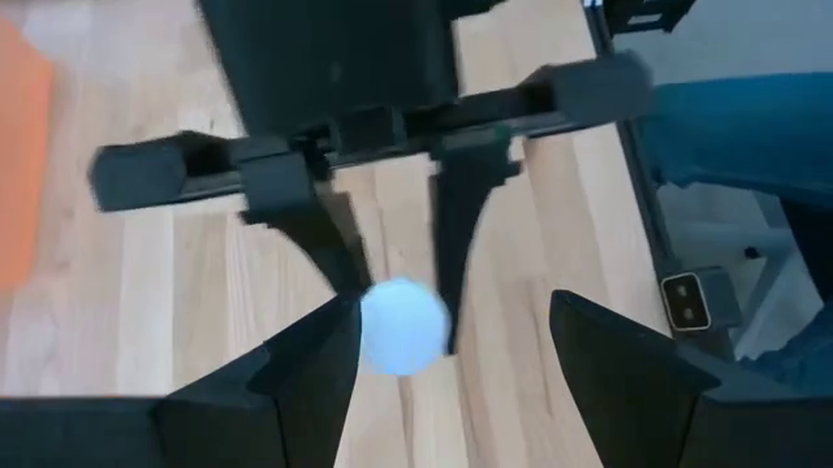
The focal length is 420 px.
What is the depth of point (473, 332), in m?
0.352
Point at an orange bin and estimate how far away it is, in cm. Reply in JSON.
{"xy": [24, 66], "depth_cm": 38.9}
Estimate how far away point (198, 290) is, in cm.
36.6
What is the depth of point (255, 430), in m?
0.054
